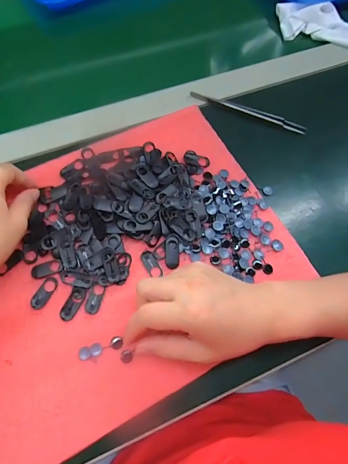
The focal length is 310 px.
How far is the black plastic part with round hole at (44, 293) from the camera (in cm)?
30.0
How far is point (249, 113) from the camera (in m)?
0.403
